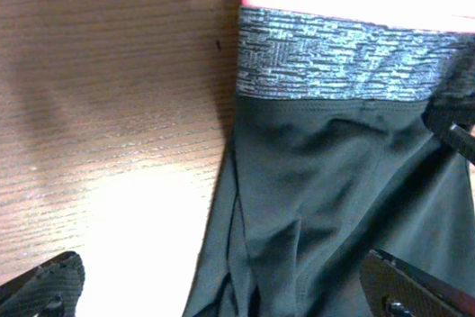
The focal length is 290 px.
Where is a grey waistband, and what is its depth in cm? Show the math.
Position in the image: (314, 57)
Edge pixels: (358, 98), (364, 22)
Size in pixels = sqrt((364 - 358)**2 + (98 - 22)**2) = 76 px
True size ~ 4.2 cm
Depth = focal length * true size / size in pixels = 290 * 4.2 / 76 = 16.0 cm
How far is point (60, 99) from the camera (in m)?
0.144
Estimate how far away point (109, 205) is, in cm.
15.7
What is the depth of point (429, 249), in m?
0.231
